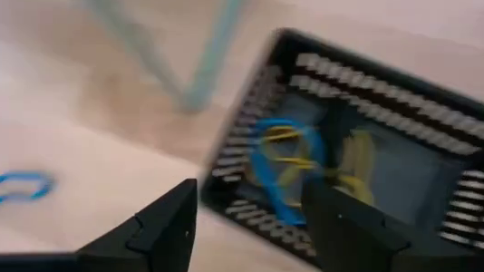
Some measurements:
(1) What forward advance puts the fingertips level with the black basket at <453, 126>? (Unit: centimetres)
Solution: Roughly 6.5 cm.
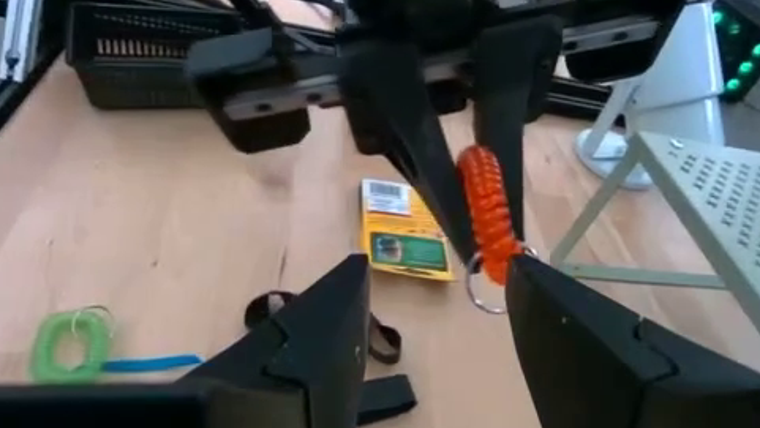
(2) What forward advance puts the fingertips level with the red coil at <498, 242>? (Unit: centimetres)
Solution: Roughly 3.9 cm.
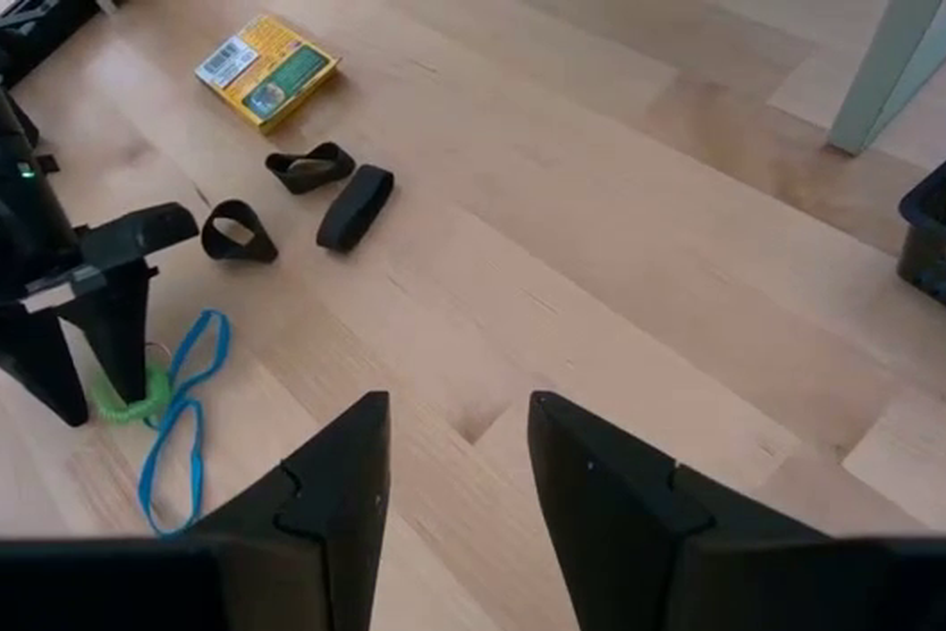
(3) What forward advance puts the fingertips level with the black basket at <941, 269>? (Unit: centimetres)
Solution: Roughly 11.9 cm.
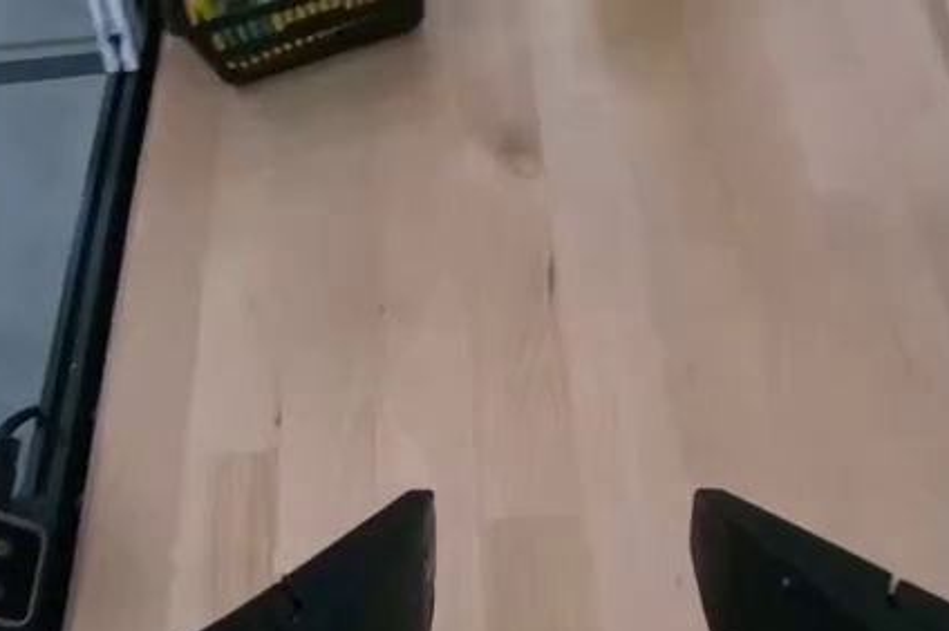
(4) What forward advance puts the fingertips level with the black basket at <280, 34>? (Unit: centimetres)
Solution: Roughly 37.0 cm.
